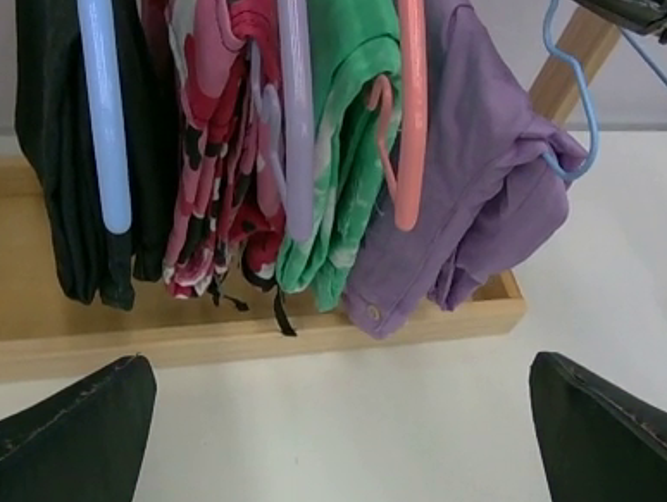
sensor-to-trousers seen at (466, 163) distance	40 cm
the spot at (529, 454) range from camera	65 cm
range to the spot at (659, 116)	104 cm
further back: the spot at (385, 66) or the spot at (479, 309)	the spot at (479, 309)
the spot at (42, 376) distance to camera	62 cm
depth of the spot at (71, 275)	45 cm
